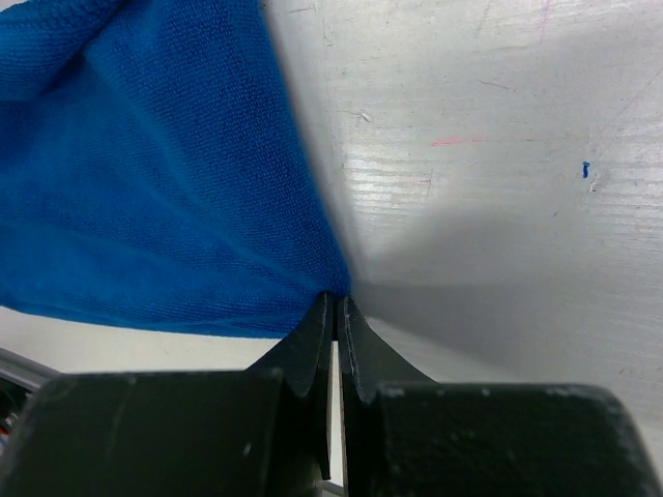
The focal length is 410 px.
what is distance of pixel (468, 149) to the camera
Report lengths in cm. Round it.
11 centimetres

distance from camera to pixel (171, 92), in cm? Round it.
13 centimetres

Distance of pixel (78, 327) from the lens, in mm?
276 millimetres

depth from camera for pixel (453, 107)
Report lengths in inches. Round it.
4 inches

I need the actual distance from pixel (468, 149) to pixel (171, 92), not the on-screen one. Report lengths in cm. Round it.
10 centimetres

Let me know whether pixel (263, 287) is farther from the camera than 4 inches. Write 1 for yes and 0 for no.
1

